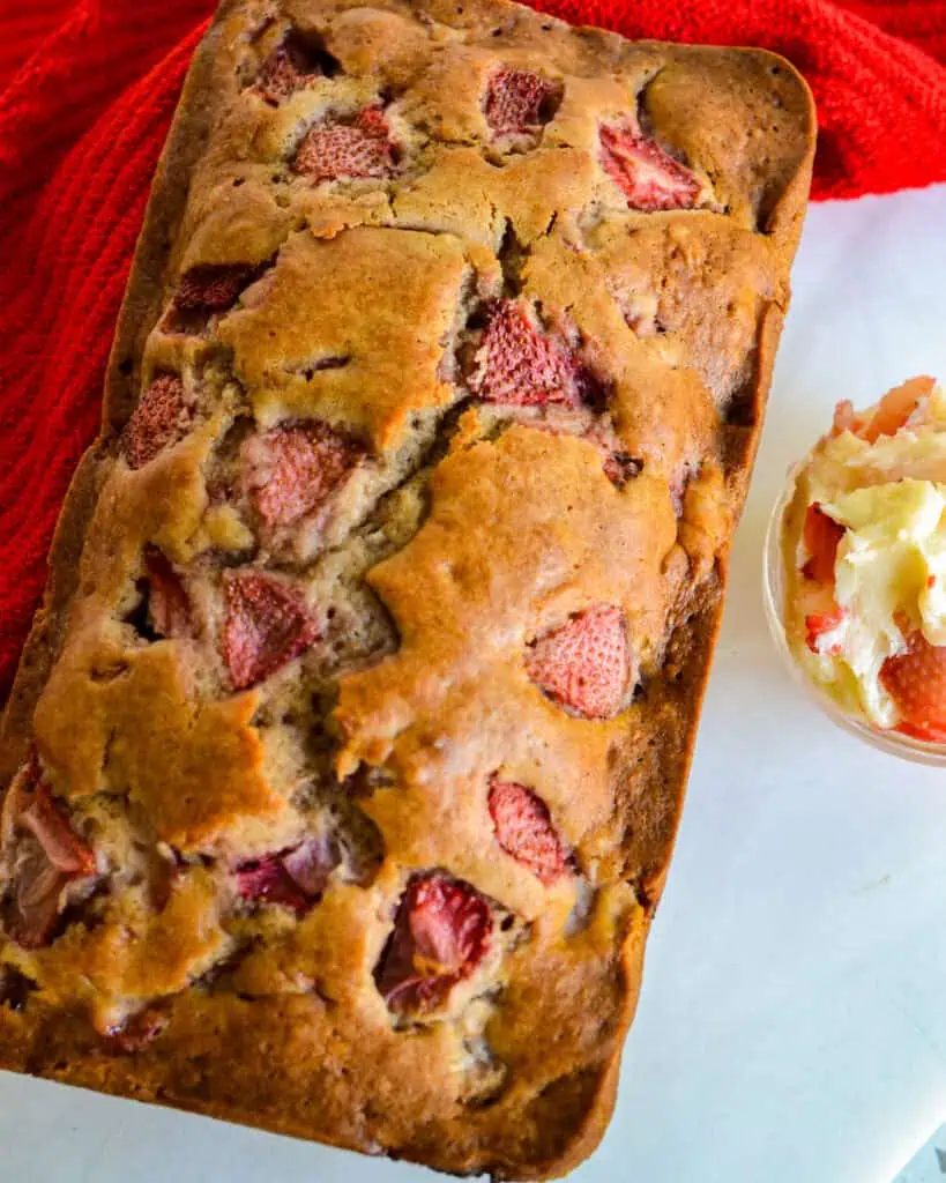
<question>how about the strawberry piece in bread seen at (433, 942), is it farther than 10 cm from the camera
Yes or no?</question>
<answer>yes</answer>
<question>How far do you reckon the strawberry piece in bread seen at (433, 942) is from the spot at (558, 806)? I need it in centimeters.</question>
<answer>3.4 cm</answer>
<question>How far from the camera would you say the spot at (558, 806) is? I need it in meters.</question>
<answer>0.353 m</answer>
